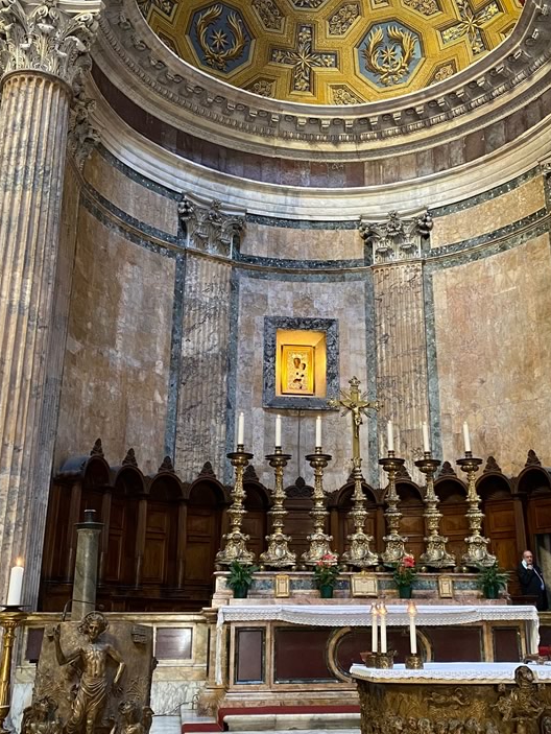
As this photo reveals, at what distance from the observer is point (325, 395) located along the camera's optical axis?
15.9 meters

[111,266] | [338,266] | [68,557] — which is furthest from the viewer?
[338,266]

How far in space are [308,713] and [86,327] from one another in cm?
700

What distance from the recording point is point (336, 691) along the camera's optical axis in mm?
8838

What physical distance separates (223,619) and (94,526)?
4425 millimetres

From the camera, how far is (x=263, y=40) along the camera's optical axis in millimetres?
17099

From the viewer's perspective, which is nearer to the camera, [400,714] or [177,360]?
[400,714]

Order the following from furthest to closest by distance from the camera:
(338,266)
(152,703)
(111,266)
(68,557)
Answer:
(338,266) > (111,266) > (68,557) > (152,703)

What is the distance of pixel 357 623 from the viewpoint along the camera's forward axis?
8.89 metres

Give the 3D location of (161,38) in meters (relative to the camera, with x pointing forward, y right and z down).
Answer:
(15.80, -2.16, -6.22)

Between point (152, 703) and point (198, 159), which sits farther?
point (198, 159)

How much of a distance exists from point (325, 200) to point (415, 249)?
2.20 meters

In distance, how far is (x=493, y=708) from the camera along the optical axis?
5225mm

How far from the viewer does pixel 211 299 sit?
15.4m

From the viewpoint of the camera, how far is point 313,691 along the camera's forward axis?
8.79 metres

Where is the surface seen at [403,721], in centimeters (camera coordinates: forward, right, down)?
(538, 80, 219)

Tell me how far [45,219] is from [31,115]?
4.32 feet

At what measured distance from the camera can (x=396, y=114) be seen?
16429 millimetres

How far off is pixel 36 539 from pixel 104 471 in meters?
2.68

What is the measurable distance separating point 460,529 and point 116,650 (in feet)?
33.0

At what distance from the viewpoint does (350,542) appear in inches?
409

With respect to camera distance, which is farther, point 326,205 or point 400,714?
point 326,205

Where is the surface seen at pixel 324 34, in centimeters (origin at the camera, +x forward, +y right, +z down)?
(1728, 101, -692)
